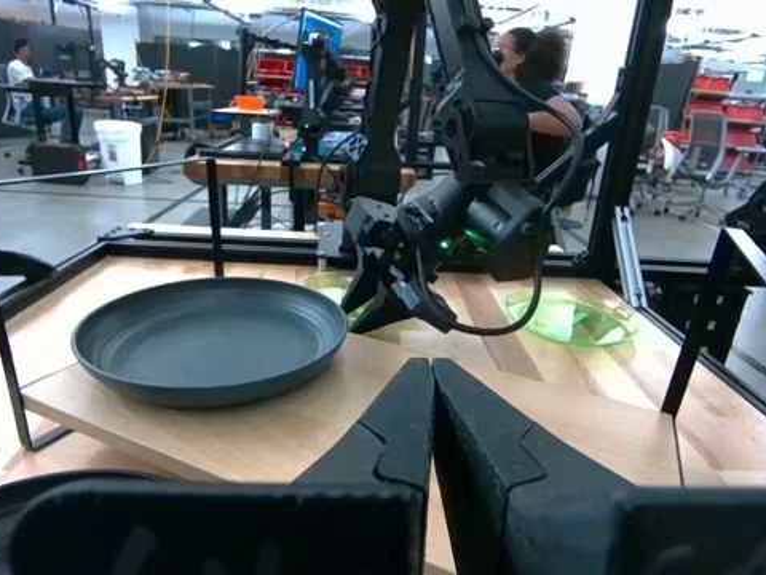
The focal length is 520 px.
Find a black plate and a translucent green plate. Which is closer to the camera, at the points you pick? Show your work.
Black plate: pixel (213, 342), depth ~ 42.5 cm
Translucent green plate: pixel (596, 325), depth ~ 64.4 cm
Depths: 42.5 < 64.4
Closer: black plate
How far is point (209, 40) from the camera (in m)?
4.283
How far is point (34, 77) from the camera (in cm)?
434.0
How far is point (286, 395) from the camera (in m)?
0.362
